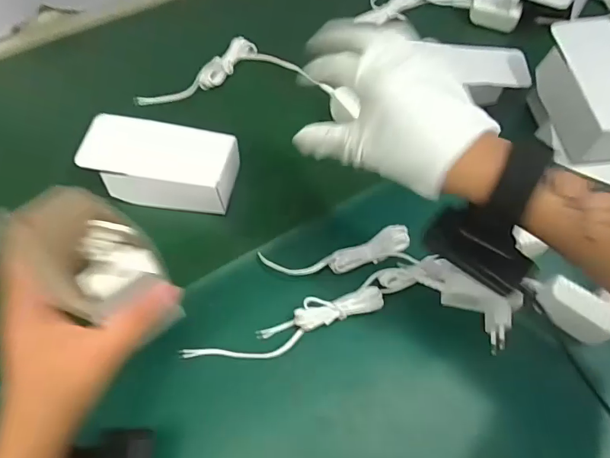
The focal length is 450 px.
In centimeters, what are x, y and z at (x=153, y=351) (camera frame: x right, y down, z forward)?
(-12.3, 9.9, 36.6)

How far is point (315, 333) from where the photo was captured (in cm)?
37.4

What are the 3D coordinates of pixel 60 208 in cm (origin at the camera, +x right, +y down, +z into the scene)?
(-14.1, -1.2, 26.2)

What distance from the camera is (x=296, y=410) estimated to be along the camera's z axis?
356mm

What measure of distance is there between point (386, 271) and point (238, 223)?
0.578 feet

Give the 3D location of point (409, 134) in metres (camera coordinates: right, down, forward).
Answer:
(0.062, -0.056, 0.265)

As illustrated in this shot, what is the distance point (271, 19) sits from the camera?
596 millimetres

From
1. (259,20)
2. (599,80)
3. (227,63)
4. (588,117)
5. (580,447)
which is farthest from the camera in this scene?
(259,20)

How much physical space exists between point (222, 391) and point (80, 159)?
254mm

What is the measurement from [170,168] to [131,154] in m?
0.04

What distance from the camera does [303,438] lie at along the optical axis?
13.72 inches

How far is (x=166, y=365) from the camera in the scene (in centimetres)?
36.5

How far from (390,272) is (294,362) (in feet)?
0.37

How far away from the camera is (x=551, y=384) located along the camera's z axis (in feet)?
1.14

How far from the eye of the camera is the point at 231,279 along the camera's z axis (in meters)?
0.40

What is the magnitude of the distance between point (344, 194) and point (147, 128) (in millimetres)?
206

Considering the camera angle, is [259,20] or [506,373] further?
[259,20]

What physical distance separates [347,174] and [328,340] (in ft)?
0.57

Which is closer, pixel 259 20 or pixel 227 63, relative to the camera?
pixel 227 63

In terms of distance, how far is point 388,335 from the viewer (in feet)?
1.23

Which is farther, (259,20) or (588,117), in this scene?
(259,20)

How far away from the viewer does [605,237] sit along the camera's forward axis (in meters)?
0.24

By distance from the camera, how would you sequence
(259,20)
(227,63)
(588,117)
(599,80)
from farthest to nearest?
(259,20), (227,63), (599,80), (588,117)
